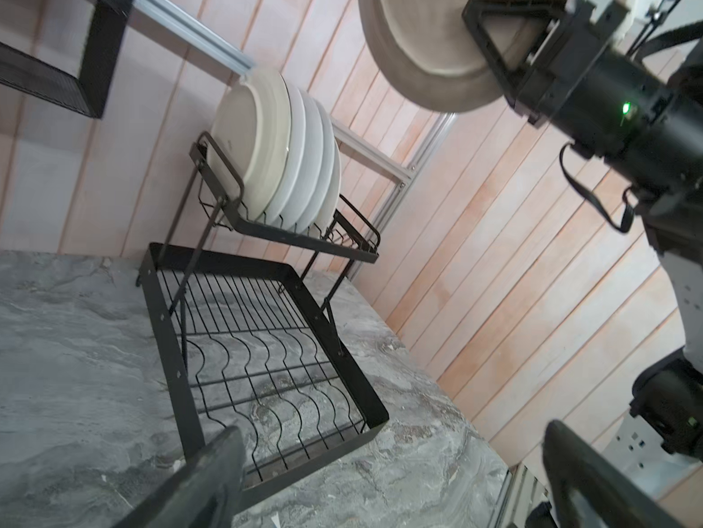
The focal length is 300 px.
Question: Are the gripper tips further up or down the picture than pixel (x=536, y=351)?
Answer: The gripper tips are further down in the picture.

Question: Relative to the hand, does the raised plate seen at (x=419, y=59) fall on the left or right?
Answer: Right for the raised plate seen at (x=419, y=59).

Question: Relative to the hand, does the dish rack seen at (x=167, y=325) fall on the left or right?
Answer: Left for the dish rack seen at (x=167, y=325).

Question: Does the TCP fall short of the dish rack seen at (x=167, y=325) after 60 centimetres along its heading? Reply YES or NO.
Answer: NO

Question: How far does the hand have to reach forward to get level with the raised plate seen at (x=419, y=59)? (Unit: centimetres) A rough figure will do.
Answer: Estimated 24 centimetres.

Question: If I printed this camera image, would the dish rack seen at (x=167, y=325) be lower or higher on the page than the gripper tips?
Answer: The dish rack seen at (x=167, y=325) is higher in the camera image.

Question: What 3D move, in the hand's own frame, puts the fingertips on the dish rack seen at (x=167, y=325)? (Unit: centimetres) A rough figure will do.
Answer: The gripper should go 30 centimetres left, 16 centimetres down and 27 centimetres forward.

